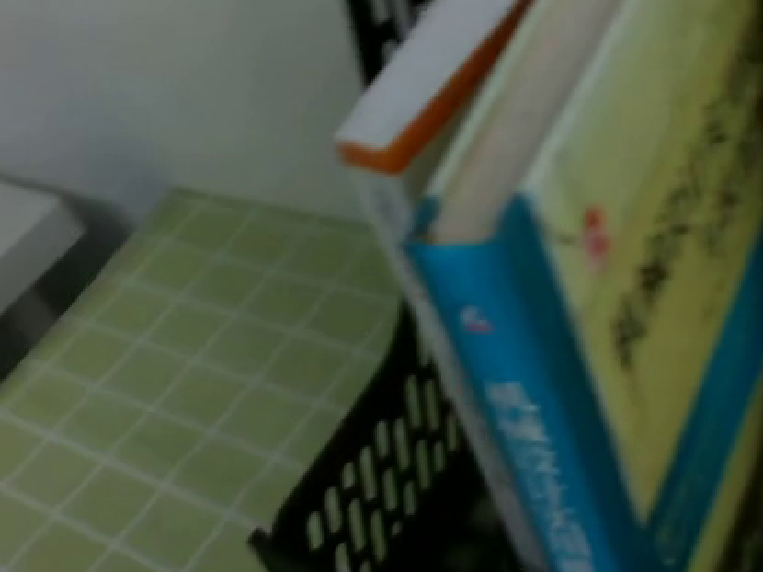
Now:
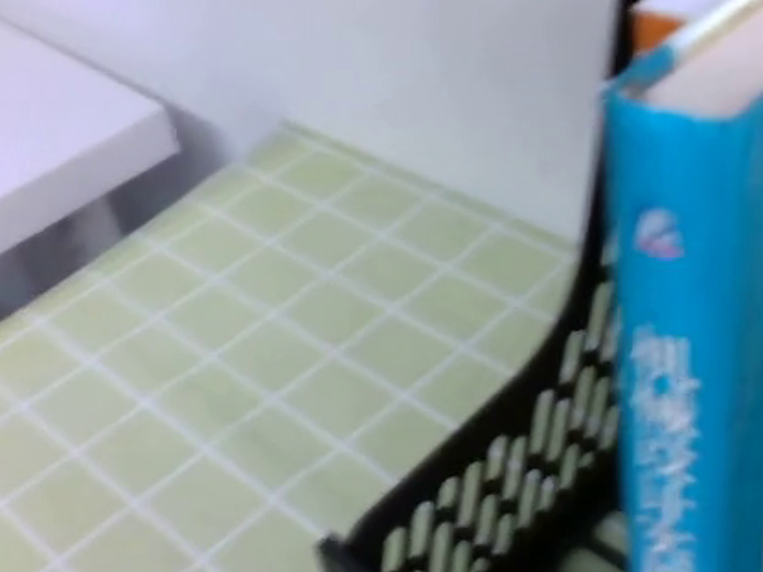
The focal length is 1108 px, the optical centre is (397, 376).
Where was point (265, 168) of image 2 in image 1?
[164, 233]
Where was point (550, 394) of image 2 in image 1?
[414, 378]
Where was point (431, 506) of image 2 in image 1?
[337, 489]
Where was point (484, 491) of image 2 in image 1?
[381, 468]
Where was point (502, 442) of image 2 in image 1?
[384, 426]
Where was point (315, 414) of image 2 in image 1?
[247, 436]
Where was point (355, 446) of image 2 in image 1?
[286, 453]
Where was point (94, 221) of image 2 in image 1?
[28, 310]
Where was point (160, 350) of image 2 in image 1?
[108, 411]
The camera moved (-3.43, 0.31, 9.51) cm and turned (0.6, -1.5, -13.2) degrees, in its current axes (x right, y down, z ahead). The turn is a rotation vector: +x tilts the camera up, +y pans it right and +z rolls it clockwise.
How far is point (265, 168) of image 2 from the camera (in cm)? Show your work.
Same point in image 1: (164, 233)
Lens distortion: small
Corrected for the turn = (164, 233) rotated by (-0.6, 1.5, 13.2) degrees = (231, 200)
Shift in x = 231 - 265 = -34 px
Pixels from centre = 231 - 397 = -166 px
Depth = (focal length × move right - pixels from centre × move ahead) / shift = (1108 × (-3.43) - (-166) × 9.51) / (-34) = (-3800.44 - (-1578.66)) / (-34) = -2221.78 / (-34) = 65.3 cm
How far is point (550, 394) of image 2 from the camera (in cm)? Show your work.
Same point in image 1: (414, 378)
Lens distortion: small
Corrected for the turn = (414, 378) rotated by (-0.6, 1.5, 13.2) degrees = (441, 397)
Shift in x = 441 - 550 = -109 px
Pixels from centre = 441 - 397 = 44 px
Depth = (focal length × move right - pixels from centre × move ahead) / shift = (1108 × (-3.43) - 44 × 9.51) / (-109) = (-3800.44 - 418.44) / (-109) = -4218.88 / (-109) = 38.7 cm
